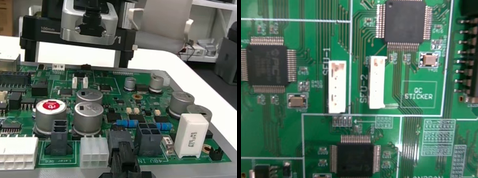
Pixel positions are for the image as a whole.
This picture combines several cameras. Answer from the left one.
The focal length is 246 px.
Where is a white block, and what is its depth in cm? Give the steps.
Location: (191, 135)
Endpoints: (185, 157), (196, 113)
Apparent span = √((196 - 185)² + (157 - 113)²) = 45 px
Real span ≈ 2.6 cm
Distance from the camera = focal length · real span / apparent span = 246 · 2.6 / 45 = 14.2 cm
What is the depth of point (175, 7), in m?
2.285
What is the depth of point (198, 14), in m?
3.349
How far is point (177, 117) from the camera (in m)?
0.184
